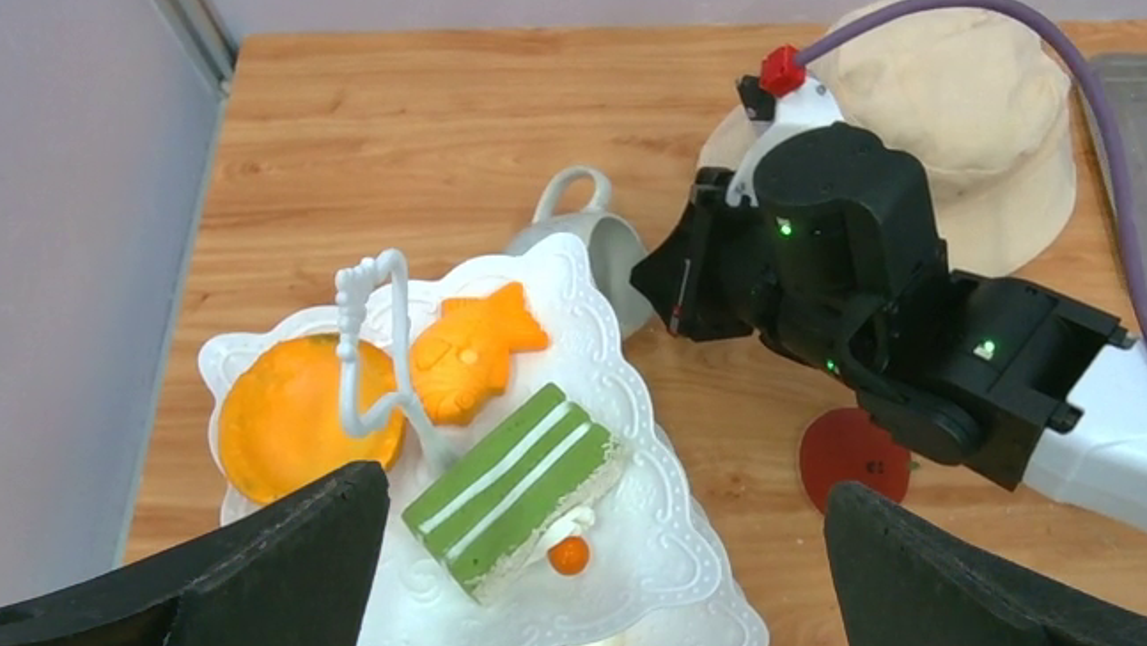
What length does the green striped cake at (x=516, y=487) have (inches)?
2.6in.
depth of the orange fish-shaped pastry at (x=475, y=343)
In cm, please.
27.0cm.
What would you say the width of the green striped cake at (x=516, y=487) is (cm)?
3.4cm.
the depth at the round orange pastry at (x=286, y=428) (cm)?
25.0cm.
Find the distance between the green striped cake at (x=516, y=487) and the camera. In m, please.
0.243m.
